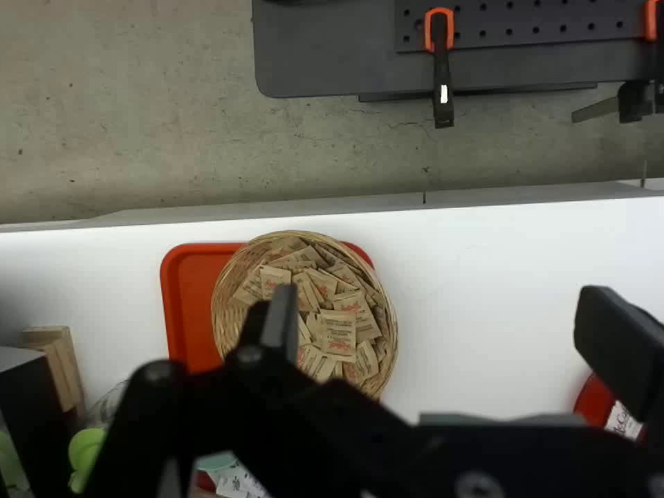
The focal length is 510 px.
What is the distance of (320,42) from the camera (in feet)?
1.859

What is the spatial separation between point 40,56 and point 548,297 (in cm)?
185.3

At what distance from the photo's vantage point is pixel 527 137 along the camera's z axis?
1463 mm

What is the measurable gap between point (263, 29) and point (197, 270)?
317mm

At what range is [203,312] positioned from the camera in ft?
2.286

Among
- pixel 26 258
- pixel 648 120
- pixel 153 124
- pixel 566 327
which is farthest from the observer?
pixel 153 124

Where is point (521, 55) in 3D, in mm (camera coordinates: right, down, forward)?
(198, -203, 530)

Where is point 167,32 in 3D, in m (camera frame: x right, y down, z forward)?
(-0.528, -0.698, 1.641)

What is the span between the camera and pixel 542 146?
1457 mm

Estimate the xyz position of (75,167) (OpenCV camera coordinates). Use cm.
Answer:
(-91.2, -29.0, 182.1)

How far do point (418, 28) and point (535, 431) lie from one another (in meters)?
0.523

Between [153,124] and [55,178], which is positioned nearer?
[153,124]

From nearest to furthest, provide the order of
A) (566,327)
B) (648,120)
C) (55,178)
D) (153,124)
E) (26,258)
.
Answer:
1. (566,327)
2. (26,258)
3. (648,120)
4. (153,124)
5. (55,178)

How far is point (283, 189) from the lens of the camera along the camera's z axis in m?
1.666

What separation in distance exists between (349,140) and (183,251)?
100.0 centimetres

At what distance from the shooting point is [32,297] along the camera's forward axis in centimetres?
74.2

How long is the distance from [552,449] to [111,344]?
0.739 metres

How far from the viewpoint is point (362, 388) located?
587 millimetres

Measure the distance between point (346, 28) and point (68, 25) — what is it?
1.545 meters

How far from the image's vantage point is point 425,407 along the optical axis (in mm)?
655

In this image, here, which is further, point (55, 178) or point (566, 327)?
point (55, 178)

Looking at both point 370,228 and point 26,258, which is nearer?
point 370,228

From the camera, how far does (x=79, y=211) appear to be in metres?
1.856
